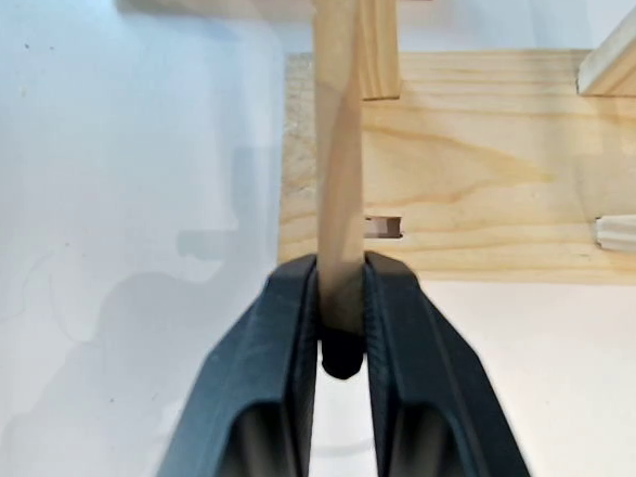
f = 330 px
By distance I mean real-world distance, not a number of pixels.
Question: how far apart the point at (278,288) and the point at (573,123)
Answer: ~0.198 meters

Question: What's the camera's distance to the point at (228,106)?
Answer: ~0.227 meters

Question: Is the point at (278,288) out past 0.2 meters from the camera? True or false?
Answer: False

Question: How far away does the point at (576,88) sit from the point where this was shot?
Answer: ~0.182 meters

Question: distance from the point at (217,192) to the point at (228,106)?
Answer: ~0.059 meters

